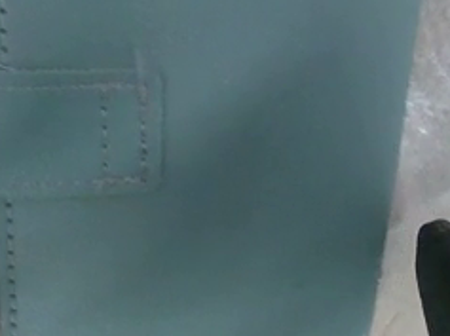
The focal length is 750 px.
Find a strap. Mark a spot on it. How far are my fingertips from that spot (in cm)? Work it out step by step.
Where the fingertips would meet: at (194, 237), depth ≈ 15.0 cm
Strap: at (29, 133), depth ≈ 12.5 cm
Forward = object depth − fingertip depth = 12.5 − 15.0 = -2.5 cm
Right of the fingertips ≈ -2.8 cm
Down from the fingertips ≈ -2.0 cm
Distance = √(forward² + right² + down²) = √((-2.5)² + (-2.8)² + (-2.0)²) = 4.3 cm
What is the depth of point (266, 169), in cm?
13.8
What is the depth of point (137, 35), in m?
0.124
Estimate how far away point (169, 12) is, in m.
0.124
